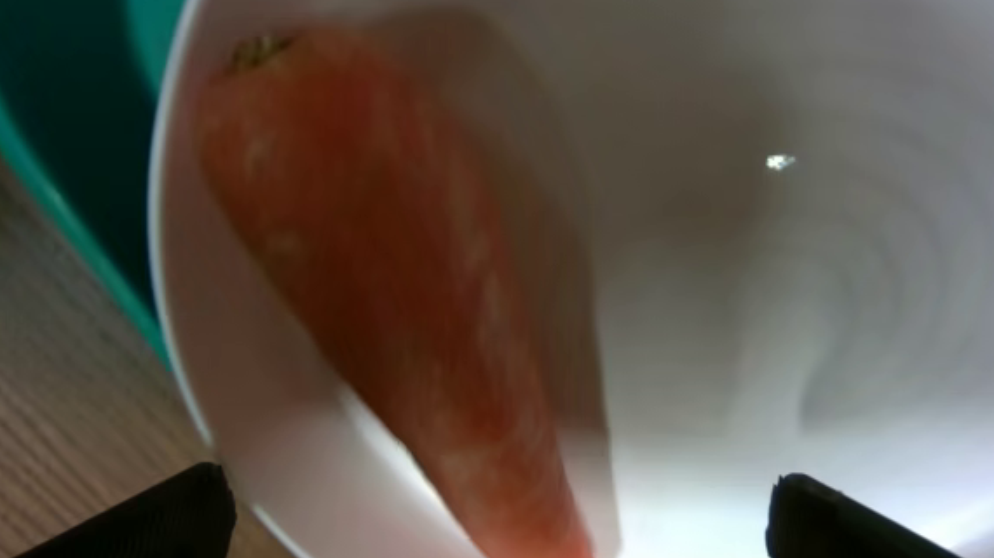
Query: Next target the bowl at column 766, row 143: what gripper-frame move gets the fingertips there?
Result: 0.04 metres to the right, 0.05 metres up and 0.02 metres forward, gripper frame.
